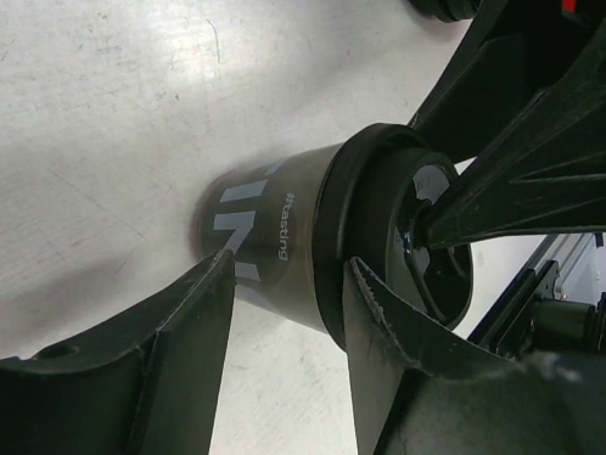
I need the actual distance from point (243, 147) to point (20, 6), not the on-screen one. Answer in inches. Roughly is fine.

Around 4 inches.

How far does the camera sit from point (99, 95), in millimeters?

About 194 millimeters.

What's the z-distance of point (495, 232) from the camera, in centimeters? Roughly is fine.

Roughly 17 centimeters.

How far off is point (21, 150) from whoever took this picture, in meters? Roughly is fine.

Roughly 0.17 meters.

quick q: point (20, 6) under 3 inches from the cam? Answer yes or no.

No

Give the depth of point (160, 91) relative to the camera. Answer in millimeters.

Estimated at 213 millimeters.

